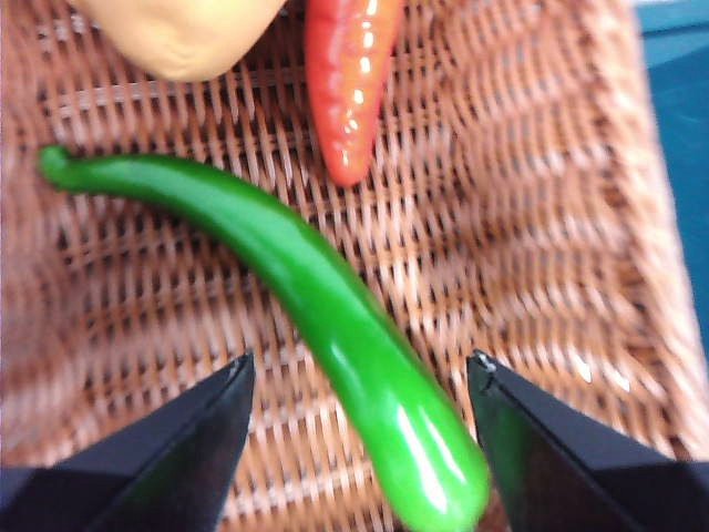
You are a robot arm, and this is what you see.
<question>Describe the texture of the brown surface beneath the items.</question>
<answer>It has a woven, wicker-like texture.</answer>
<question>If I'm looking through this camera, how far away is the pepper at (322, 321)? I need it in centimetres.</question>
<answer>Looks like 14.2 cm.</answer>
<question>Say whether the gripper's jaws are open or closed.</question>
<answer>The gripper's jaws are open, with a wide gap between them.</answer>
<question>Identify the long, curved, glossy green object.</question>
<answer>It looks like a green chili pepper.</answer>
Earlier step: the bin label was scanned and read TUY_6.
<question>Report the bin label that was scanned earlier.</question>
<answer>The scanned bin label was TUY_6.</answer>
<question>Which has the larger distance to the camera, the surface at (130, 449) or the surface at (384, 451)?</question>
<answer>The surface at (384, 451) is more distant.</answer>
